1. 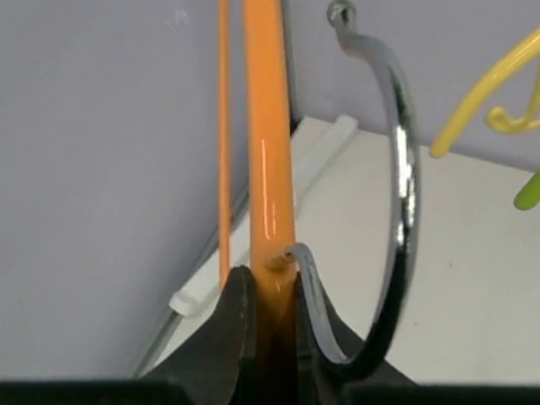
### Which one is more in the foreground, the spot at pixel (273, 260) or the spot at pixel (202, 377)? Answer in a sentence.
Looking at the spot at pixel (273, 260) and the spot at pixel (202, 377), the camera sits closer to the spot at pixel (202, 377).

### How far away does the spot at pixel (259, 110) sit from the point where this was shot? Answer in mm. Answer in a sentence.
Looking through the camera, the spot at pixel (259, 110) is about 143 mm away.

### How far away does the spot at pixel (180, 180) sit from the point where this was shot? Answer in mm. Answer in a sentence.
The camera is separated from the spot at pixel (180, 180) by 636 mm.

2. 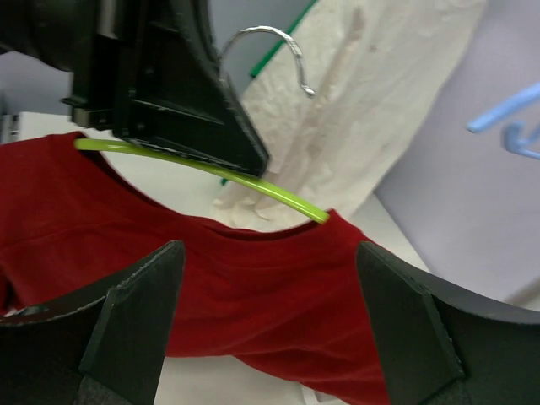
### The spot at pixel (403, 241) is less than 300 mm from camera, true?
no

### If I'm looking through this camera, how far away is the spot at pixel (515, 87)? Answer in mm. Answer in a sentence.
The spot at pixel (515, 87) is at a depth of 548 mm.

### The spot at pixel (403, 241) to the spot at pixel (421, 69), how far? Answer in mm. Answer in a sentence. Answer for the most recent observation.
The vector from the spot at pixel (403, 241) to the spot at pixel (421, 69) has a length of 354 mm.

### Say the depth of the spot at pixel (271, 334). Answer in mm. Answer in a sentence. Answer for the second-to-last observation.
The picture puts the spot at pixel (271, 334) at a depth of 114 mm.

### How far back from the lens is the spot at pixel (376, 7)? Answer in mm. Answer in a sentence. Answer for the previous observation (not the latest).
In camera coordinates, the spot at pixel (376, 7) has a depth of 659 mm.

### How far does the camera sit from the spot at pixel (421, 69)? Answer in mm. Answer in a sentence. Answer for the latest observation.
From the lens, the spot at pixel (421, 69) is about 550 mm away.

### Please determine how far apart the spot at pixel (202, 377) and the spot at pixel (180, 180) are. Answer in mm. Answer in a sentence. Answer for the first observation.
The segment joining the spot at pixel (202, 377) and the spot at pixel (180, 180) has a length of 567 mm.

